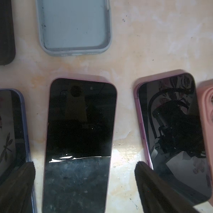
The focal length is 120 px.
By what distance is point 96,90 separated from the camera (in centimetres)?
12.5

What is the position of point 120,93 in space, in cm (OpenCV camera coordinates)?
(1.5, -1.5, 14.2)

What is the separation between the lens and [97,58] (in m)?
0.131

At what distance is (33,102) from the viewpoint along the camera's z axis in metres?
0.116

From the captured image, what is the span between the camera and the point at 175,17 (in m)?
0.152

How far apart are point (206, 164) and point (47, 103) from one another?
0.202m

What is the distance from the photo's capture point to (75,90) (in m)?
0.119

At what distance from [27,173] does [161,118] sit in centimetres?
14.3

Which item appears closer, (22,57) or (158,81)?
(22,57)

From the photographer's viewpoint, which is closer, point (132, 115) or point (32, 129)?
point (32, 129)

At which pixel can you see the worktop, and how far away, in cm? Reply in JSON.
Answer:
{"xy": [170, 46], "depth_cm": 15.3}

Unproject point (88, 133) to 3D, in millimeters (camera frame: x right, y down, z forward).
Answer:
(-20, 27, 128)

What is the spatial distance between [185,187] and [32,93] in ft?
0.681

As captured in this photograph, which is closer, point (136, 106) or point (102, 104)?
point (102, 104)

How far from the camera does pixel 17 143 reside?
10.8 cm

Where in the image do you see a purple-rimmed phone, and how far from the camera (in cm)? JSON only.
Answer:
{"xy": [173, 136], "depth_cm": 15.9}

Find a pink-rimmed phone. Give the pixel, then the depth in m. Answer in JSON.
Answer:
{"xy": [80, 140], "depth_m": 0.127}

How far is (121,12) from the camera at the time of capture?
0.134 meters

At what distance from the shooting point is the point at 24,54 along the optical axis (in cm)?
10.9

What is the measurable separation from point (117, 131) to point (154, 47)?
100 mm

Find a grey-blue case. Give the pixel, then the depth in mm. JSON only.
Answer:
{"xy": [73, 27], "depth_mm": 121}
